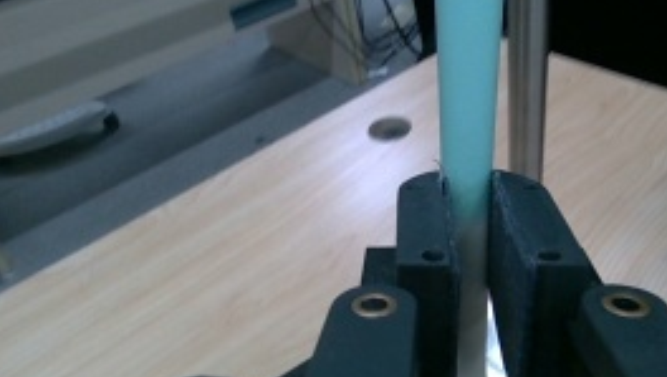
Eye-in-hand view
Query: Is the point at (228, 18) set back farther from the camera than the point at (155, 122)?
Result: no
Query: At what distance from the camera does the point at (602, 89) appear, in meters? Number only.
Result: 0.60
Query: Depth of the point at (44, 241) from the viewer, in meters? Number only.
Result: 1.61
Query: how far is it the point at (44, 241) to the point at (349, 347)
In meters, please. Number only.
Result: 1.74
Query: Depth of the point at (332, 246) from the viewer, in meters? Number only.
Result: 0.49
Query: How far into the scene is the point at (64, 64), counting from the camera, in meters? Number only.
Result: 1.42
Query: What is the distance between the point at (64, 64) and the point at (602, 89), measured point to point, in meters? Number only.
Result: 1.27
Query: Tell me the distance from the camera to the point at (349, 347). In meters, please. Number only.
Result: 0.06
